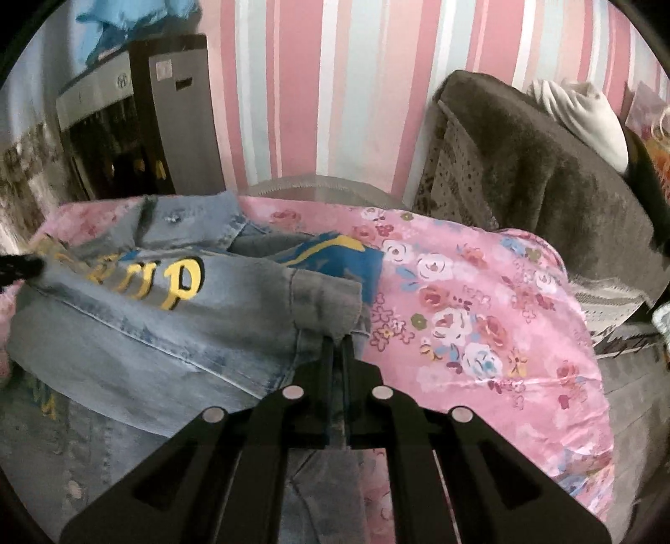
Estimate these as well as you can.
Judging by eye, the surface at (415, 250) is 25.9 cm from the camera.
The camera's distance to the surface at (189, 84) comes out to 44.7 cm.
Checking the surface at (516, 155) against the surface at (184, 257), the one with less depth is the surface at (184, 257).
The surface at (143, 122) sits 35.4 cm from the camera.
